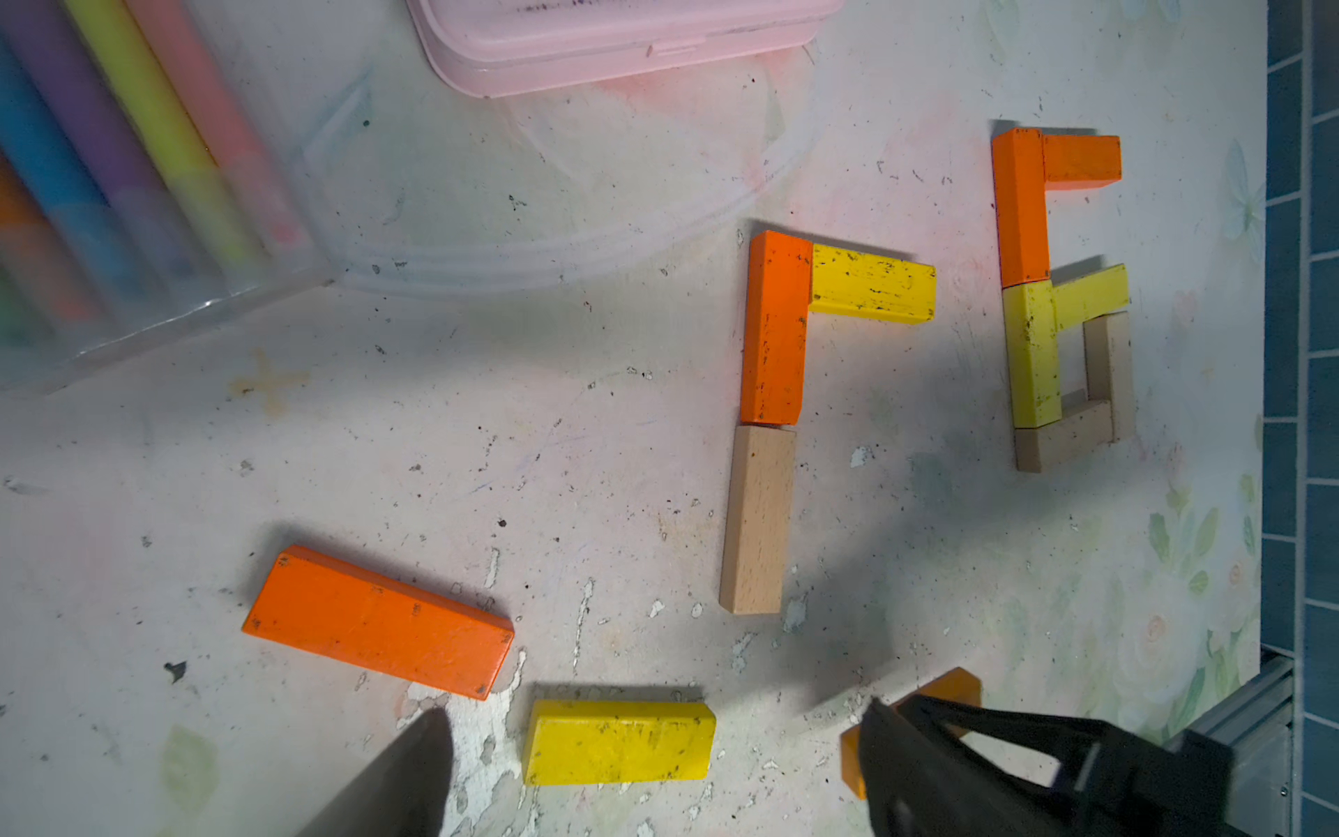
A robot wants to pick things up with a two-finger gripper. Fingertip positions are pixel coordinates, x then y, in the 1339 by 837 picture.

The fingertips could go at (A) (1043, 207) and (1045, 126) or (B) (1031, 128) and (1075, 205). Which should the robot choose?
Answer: A

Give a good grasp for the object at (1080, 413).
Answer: [[1065, 352], [1068, 250]]

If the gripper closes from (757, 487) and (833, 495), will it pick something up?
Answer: No

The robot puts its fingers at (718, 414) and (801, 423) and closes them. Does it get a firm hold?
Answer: Yes

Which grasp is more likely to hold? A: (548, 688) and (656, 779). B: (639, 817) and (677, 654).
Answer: B

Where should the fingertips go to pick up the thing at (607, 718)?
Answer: [[610, 796], [631, 677]]

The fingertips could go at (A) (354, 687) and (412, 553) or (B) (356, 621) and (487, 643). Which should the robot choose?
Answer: A

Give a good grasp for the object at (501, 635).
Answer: [[361, 690], [425, 557]]

